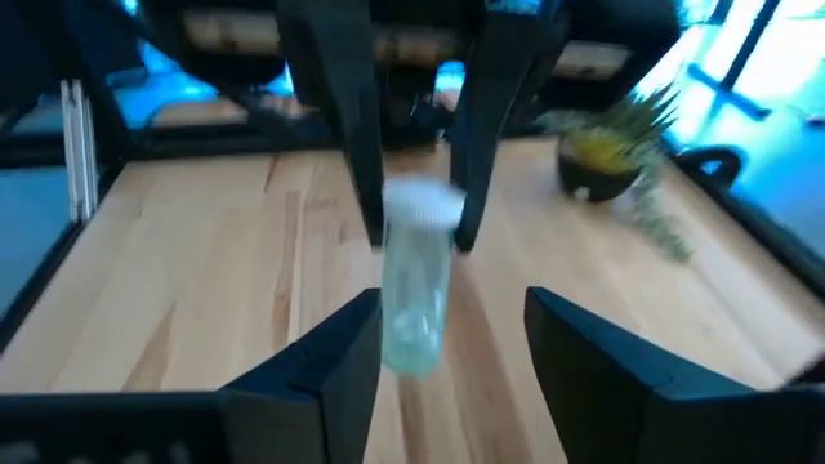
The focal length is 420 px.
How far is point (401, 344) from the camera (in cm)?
11.8
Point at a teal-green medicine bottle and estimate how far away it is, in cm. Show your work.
Pixel: (422, 201)
Opposite edges: (383, 274), (449, 276)
Size in pixels = √((449 − 383)² + (276 − 274)²) = 66 px
Actual size ≈ 1.8 cm
Distance = focal length × actual size ÷ size in pixels = 420 × 1.8 ÷ 66 = 11.5 cm
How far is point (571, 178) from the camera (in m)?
0.49
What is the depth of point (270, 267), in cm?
41.8
